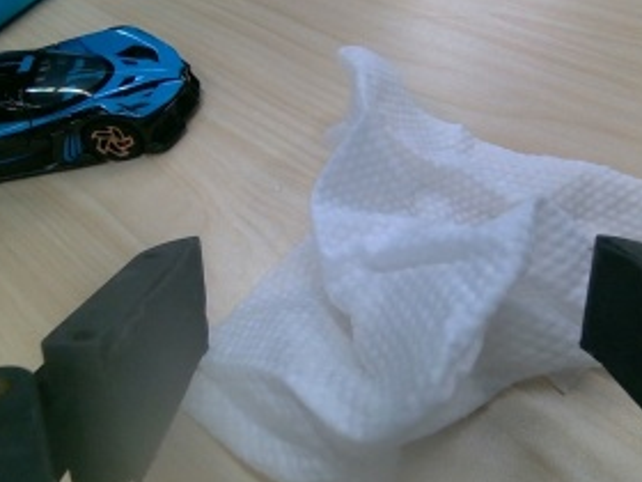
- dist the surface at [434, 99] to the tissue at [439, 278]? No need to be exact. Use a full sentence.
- Measured point to point, the surface at [434, 99] and the tissue at [439, 278] are 0.12m apart.
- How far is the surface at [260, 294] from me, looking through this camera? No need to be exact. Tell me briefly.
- The scene depth at the surface at [260, 294] is 0.17m.
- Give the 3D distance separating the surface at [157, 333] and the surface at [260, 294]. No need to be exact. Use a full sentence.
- The Euclidean distance from the surface at [157, 333] to the surface at [260, 294] measures 0.09m.
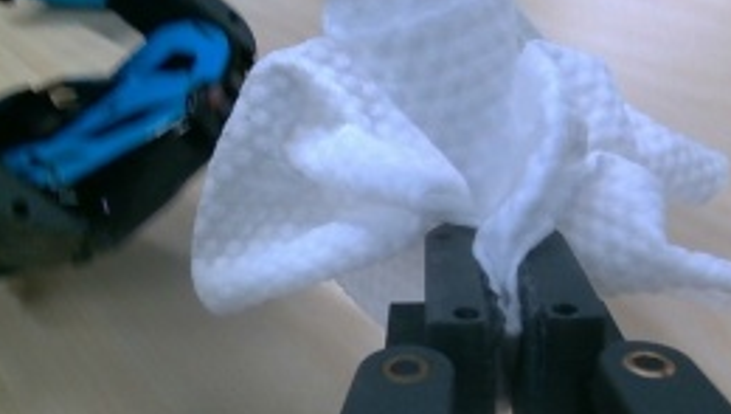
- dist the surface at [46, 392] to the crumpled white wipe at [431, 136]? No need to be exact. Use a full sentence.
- Measured point to point, the surface at [46, 392] and the crumpled white wipe at [431, 136] are 0.17m apart.
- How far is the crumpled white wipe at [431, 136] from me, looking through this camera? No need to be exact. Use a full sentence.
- The scene depth at the crumpled white wipe at [431, 136] is 0.10m.
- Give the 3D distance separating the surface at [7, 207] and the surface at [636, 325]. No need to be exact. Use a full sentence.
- The Euclidean distance from the surface at [7, 207] to the surface at [636, 325] measures 0.15m.
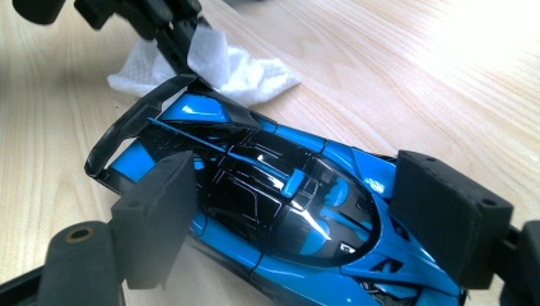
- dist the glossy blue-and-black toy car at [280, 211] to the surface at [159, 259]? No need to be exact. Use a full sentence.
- Measured point to point, the glossy blue-and-black toy car at [280, 211] and the surface at [159, 259] are 0.04m apart.
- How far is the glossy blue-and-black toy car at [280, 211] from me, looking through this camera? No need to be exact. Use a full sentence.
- The scene depth at the glossy blue-and-black toy car at [280, 211] is 0.10m.
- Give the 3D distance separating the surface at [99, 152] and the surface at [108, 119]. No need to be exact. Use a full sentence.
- The Euclidean distance from the surface at [99, 152] to the surface at [108, 119] measures 0.07m.
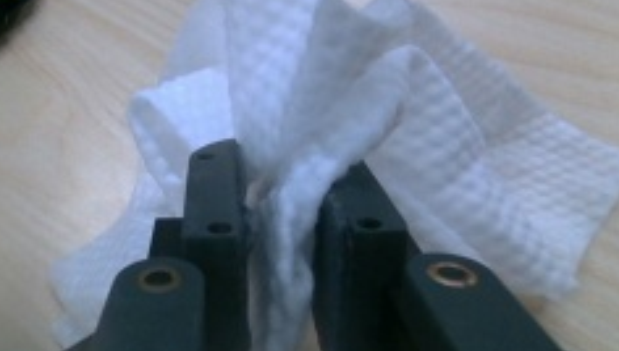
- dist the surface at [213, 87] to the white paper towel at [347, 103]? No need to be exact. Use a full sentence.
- Measured point to point, the surface at [213, 87] and the white paper towel at [347, 103] are 0.04m apart.
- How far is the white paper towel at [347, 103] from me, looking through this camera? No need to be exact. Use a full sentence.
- The scene depth at the white paper towel at [347, 103] is 0.10m.
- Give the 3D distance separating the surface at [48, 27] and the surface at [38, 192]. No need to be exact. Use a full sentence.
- The Euclidean distance from the surface at [48, 27] to the surface at [38, 192] measures 0.08m.
